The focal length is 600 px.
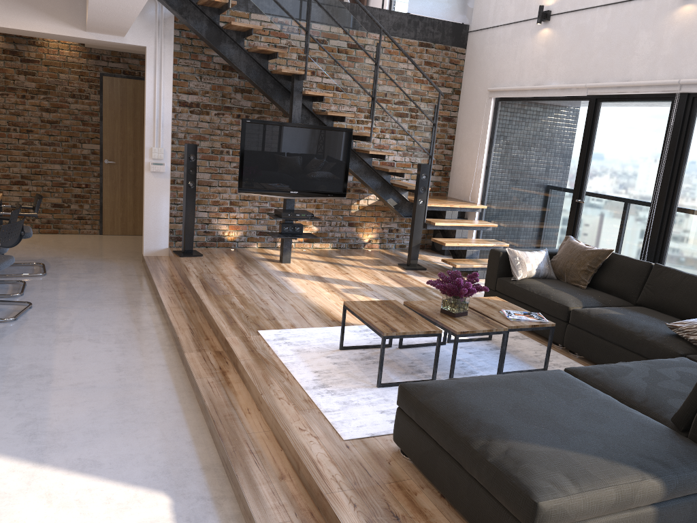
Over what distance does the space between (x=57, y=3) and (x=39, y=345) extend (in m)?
3.62

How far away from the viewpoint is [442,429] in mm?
2530

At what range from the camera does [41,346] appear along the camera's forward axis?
4312 mm

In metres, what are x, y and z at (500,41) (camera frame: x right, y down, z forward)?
(1.81, -2.73, 7.19)

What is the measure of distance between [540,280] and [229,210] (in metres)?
3.70

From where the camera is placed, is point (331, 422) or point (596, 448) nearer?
point (596, 448)

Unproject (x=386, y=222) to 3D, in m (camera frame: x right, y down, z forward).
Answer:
(0.50, -0.64, 7.98)

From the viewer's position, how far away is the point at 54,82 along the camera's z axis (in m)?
7.62

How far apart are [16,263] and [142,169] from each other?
8.02 feet

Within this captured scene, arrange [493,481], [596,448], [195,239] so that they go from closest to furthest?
[493,481] → [596,448] → [195,239]

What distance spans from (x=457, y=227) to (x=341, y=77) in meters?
2.20

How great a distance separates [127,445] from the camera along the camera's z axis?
10.3 feet

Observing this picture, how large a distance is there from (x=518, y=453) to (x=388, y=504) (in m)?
0.60

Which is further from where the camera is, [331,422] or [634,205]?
[634,205]

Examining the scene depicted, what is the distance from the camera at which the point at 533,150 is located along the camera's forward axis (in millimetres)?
6788

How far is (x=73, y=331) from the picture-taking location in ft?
15.3

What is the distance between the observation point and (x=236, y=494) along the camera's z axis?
2773mm

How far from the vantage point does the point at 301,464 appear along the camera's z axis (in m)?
2.78

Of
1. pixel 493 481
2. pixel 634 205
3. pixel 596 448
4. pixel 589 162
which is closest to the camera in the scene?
pixel 493 481

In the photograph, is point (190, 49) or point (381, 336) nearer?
point (381, 336)

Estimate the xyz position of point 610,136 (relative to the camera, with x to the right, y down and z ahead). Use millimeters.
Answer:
(2525, -1295, 5822)

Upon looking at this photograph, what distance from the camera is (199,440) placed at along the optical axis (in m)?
3.25

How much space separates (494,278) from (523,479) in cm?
339
